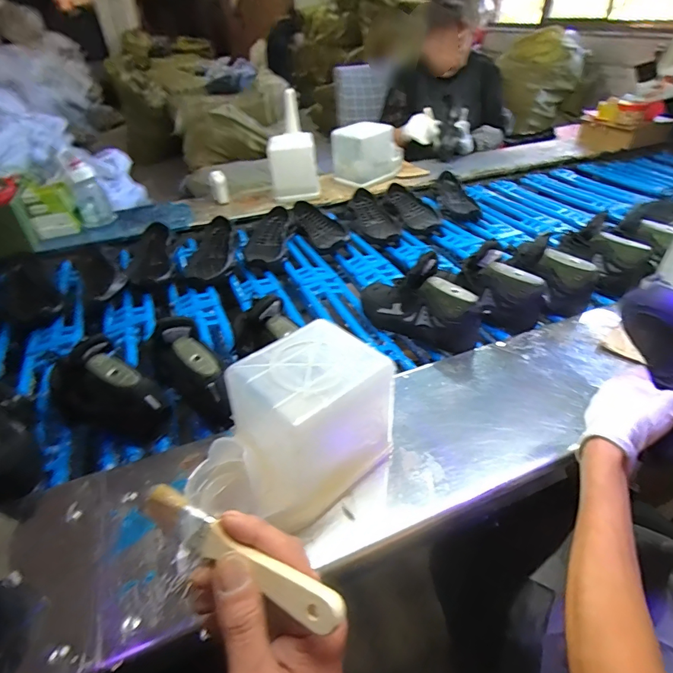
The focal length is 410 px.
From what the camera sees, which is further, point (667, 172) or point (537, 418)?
point (667, 172)

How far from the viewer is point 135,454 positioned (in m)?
0.595

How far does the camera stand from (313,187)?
1252 mm

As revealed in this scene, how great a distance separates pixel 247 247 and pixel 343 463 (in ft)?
2.475

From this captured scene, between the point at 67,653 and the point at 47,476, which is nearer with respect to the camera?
the point at 67,653

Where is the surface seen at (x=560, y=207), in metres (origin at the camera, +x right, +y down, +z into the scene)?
(0.695, -0.401, 1.283)

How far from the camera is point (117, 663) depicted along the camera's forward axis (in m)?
0.380

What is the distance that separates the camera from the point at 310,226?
1.162m

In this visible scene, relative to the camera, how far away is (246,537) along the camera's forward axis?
26.2cm

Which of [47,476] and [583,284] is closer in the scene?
[47,476]

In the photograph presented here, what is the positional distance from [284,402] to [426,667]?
879 millimetres

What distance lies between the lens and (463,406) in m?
0.617

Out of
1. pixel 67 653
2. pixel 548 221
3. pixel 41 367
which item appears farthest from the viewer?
pixel 548 221

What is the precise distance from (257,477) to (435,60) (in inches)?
64.55

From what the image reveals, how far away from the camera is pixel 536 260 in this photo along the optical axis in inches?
31.84

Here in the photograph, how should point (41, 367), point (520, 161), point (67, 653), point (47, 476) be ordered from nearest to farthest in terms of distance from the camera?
point (67, 653) → point (47, 476) → point (41, 367) → point (520, 161)

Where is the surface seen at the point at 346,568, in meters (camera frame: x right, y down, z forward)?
(0.011, 0.259, 0.460)

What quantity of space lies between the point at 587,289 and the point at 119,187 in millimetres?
2572

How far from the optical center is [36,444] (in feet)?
1.946

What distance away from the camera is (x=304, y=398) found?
0.418 m

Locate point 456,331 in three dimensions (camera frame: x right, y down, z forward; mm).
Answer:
(211, -9, 726)

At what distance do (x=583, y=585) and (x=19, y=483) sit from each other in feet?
2.065

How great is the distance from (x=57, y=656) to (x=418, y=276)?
2.234 feet
